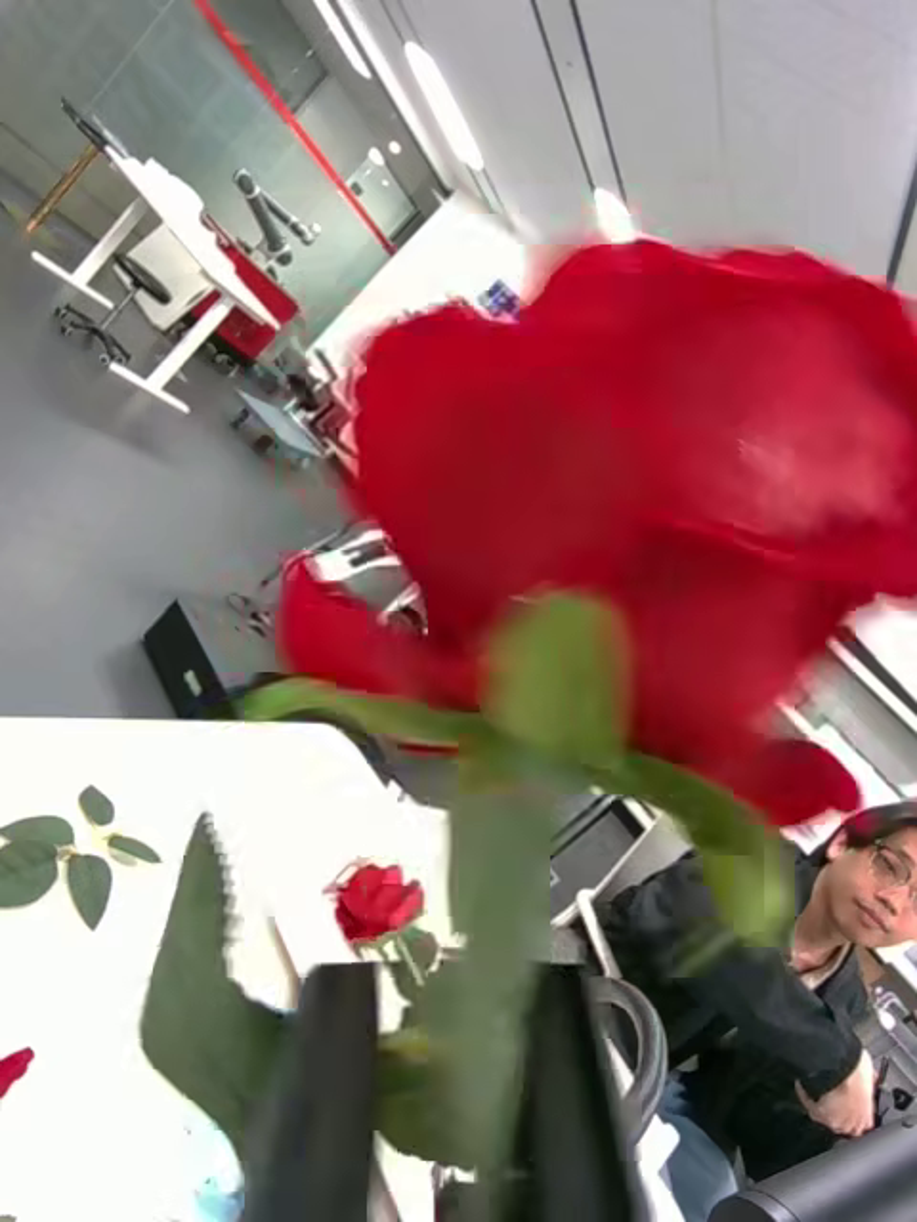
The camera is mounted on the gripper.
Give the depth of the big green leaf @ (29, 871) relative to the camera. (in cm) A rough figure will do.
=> From where the picture was taken, the big green leaf @ (29, 871) is about 50 cm away.
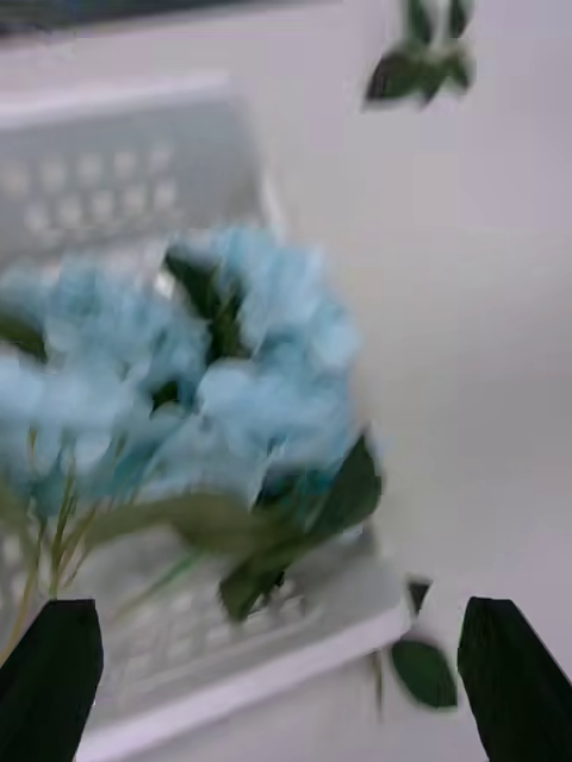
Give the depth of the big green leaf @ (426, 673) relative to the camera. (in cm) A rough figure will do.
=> From where the picture was taken, the big green leaf @ (426, 673) is about 36 cm away.
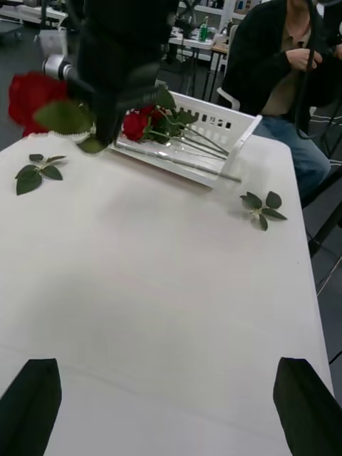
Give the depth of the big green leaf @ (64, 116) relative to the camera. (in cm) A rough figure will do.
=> From where the picture was taken, the big green leaf @ (64, 116) is about 31 cm away.
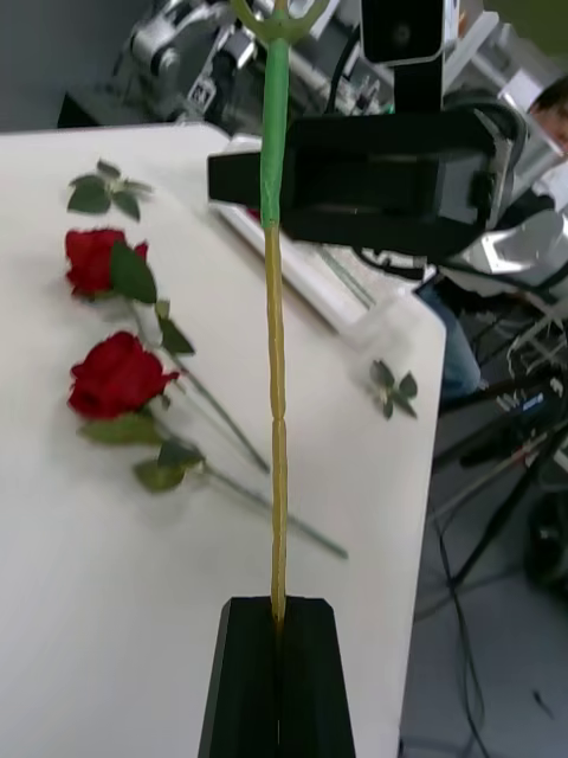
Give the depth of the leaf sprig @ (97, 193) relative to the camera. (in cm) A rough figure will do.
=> From where the picture was taken, the leaf sprig @ (97, 193) is about 61 cm away.
